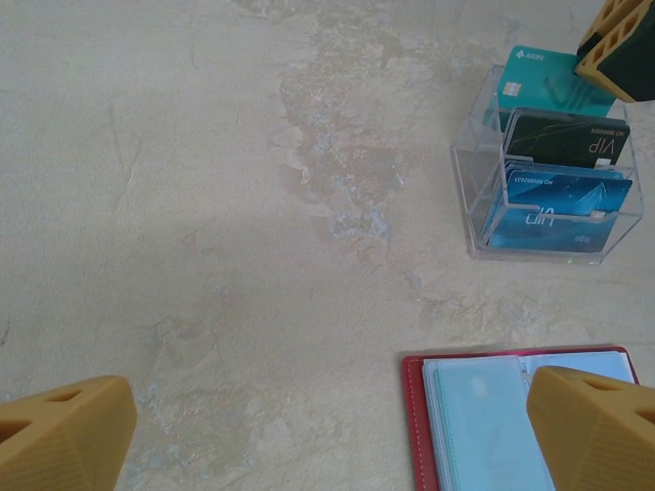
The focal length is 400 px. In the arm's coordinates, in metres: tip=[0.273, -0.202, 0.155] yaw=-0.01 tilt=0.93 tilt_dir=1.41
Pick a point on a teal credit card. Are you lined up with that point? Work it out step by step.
Teal credit card: at (537, 81)
Where the gripper would land, going straight down: (274, 415)
Offset right in the picture ≈ 0.156 m
Offset up in the picture ≈ 0.205 m
Picture right, in the arm's axes = (cos(yaw), sin(yaw)) = (cos(-0.01), sin(-0.01)) = (1.000, -0.010)
Picture up, in the arm's axes = (-sin(yaw), cos(yaw)) = (0.010, 1.000)
Move = offset right × picture right + offset up × picture up = 0.156 × (1.000, -0.010) + 0.205 × (0.010, 1.000) = (0.158, 0.203) m
Target = tip + move = (0.273, -0.202) + (0.158, 0.203) = (0.431, 0.001) m
Length of the move = √(0.158² + 0.203²) = 0.257 m
Lined up (within 0.02 m)? 0.257 ≥ 0.02, so no
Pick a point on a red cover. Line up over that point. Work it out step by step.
Red cover: at (426, 473)
Where the gripper would land, going straight down: (274, 415)
Offset right in the picture ≈ 0.082 m
Offset up in the picture ≈ -0.027 m
Picture right, in the arm's axes = (cos(yaw), sin(yaw)) = (cos(-0.01), sin(-0.01)) = (1.000, -0.010)
Picture up, in the arm's axes = (-sin(yaw), cos(yaw)) = (0.010, 1.000)
Move = offset right × picture right + offset up × picture up = 0.082 × (1.000, -0.010) + (-0.027) × (0.010, 1.000) = (0.082, -0.028) m
Target = tip + move = (0.273, -0.202) + (0.082, -0.028) = (0.355, -0.230) m
Length of the move = √(0.082² + (-0.028)²) = 0.087 m
Lined up already (within 0.02 m)? 0.087 ≥ 0.02, so no
